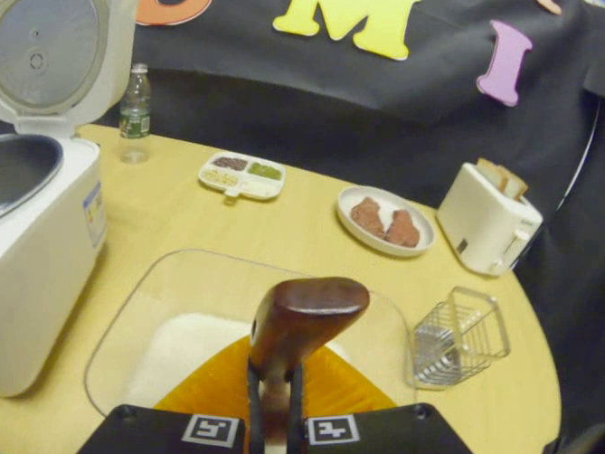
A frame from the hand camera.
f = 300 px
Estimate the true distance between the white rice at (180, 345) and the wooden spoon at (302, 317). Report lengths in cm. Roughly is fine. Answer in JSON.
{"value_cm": 23}
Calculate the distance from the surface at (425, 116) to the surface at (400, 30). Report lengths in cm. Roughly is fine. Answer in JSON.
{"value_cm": 28}
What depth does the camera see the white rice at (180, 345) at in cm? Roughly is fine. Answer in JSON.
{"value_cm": 24}
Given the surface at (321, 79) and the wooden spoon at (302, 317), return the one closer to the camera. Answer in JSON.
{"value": "wooden spoon at (302, 317)"}
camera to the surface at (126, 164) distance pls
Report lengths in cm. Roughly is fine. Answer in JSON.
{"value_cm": 50}
